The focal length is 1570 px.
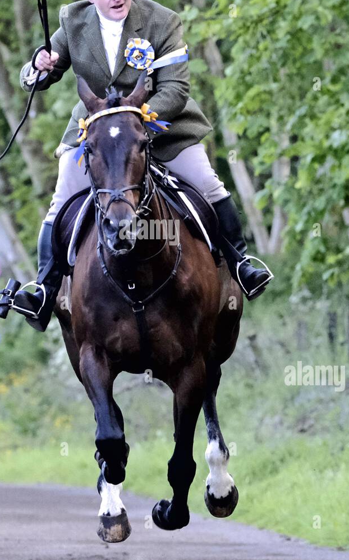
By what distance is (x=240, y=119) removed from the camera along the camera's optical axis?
16381mm

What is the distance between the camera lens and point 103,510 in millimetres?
9720

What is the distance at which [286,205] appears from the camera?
17.4 metres

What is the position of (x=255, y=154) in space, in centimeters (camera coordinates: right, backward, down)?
(130, -2506, -200)

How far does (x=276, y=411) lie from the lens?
733 inches

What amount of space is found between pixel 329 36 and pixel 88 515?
5.76m

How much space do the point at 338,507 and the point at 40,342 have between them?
15.0m

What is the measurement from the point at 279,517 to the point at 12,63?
12.5 metres

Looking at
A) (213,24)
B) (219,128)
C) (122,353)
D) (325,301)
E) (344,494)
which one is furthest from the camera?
(219,128)

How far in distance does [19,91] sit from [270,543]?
44.8 ft

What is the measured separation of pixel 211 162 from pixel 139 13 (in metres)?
11.4

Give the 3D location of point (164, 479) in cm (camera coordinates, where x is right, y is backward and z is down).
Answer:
(-12, -1805, 229)

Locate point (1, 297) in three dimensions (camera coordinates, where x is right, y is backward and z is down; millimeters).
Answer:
(-1108, -10057, 115)

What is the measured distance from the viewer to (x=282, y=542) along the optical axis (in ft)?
43.7

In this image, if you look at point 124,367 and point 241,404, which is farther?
point 241,404

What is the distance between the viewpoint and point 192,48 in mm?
18841

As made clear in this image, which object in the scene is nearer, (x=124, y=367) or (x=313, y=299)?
(x=124, y=367)

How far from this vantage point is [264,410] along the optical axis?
18748mm

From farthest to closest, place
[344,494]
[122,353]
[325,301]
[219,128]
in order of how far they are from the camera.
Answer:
[219,128], [325,301], [344,494], [122,353]

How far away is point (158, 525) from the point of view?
10.1 m

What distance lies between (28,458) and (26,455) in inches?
12.5

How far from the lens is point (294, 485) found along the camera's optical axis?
15.4m

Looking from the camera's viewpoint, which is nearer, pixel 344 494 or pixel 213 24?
pixel 344 494
